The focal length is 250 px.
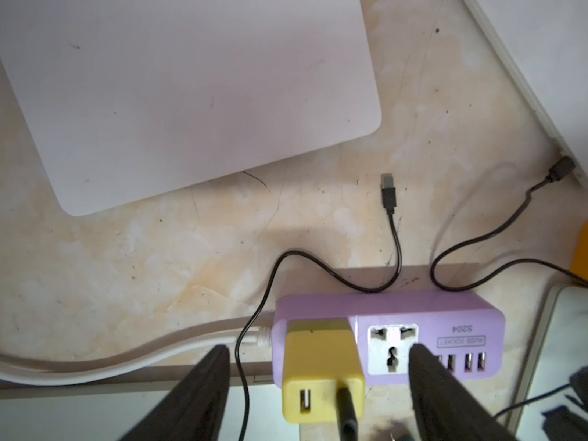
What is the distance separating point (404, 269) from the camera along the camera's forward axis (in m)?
0.184

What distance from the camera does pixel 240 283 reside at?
0.623 feet

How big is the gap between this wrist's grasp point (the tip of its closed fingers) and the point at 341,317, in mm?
68

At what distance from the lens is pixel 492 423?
5.7cm

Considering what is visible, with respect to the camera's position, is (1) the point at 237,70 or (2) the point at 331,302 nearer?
(1) the point at 237,70

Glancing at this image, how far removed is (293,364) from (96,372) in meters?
0.165

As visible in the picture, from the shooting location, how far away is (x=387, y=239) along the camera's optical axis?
0.181 metres

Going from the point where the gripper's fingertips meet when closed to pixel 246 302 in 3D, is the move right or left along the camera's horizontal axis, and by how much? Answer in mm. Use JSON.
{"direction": "left", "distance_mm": 44}

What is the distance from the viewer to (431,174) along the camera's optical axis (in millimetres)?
172

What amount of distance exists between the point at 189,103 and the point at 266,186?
6.6cm

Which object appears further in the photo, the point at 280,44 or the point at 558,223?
the point at 558,223

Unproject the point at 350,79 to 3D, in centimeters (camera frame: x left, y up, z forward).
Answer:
(-3.6, 8.2, 15.1)

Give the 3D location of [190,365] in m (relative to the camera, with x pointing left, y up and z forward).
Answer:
(0.078, -0.105, 0.200)

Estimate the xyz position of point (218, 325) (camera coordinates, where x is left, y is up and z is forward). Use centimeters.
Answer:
(5.7, -7.5, 19.6)

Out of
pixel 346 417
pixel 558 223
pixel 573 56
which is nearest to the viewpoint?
pixel 346 417

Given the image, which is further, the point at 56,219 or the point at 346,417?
the point at 56,219

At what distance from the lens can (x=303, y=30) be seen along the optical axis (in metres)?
0.148

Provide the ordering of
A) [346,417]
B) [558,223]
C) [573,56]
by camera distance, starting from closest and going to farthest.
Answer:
[346,417]
[573,56]
[558,223]

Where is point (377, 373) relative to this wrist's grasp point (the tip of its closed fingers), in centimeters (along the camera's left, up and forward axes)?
(-4.8, -4.7, 6.9)

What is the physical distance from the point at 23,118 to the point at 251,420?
250 millimetres

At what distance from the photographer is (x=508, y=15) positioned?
0.143 metres

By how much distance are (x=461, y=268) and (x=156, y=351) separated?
0.788ft

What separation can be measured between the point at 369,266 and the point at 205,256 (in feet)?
0.399

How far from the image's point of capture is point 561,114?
5.91 inches

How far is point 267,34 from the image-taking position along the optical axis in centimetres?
14.9

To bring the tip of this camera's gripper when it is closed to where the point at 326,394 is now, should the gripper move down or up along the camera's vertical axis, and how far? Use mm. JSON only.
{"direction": "down", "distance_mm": 27}

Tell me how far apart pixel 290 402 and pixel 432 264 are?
0.131 m
